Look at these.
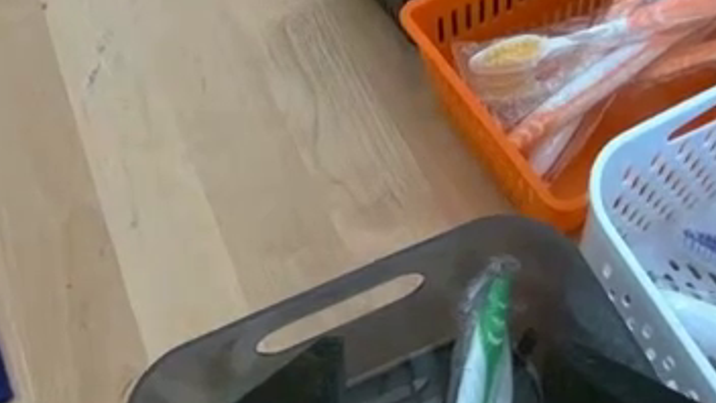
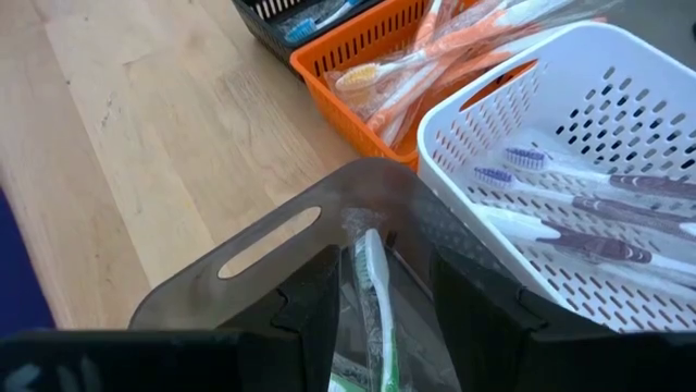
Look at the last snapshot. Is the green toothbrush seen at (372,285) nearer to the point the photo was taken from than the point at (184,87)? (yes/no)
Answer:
Yes
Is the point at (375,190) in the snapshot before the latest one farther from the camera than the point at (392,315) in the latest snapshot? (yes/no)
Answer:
Yes
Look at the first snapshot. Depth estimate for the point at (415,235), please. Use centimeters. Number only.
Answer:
28.8
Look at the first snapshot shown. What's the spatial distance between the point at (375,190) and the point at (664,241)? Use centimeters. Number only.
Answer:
12.3
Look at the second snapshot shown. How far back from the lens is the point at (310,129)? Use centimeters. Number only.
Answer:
28.0
